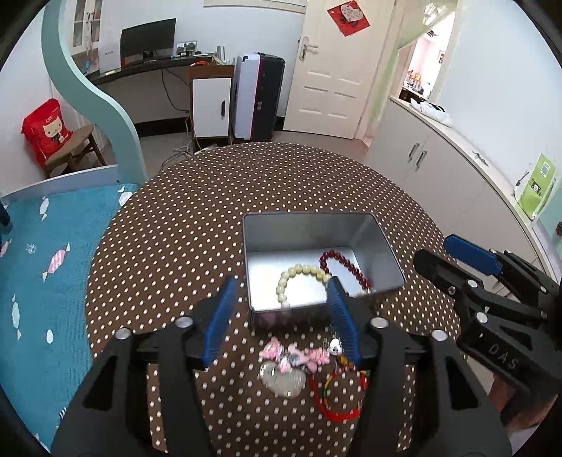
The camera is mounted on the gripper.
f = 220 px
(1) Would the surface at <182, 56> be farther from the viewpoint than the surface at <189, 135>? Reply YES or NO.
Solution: NO
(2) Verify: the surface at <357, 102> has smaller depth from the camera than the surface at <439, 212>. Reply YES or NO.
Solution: NO
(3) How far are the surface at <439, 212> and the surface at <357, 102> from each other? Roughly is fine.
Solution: roughly 1.6 meters
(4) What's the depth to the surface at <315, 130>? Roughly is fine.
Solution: roughly 2.1 meters
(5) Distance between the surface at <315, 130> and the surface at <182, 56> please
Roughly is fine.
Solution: roughly 1.5 meters
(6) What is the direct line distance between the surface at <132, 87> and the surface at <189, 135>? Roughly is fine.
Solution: roughly 0.8 meters
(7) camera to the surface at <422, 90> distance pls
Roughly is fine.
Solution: roughly 3.3 meters
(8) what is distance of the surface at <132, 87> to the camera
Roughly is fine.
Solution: roughly 1.4 meters
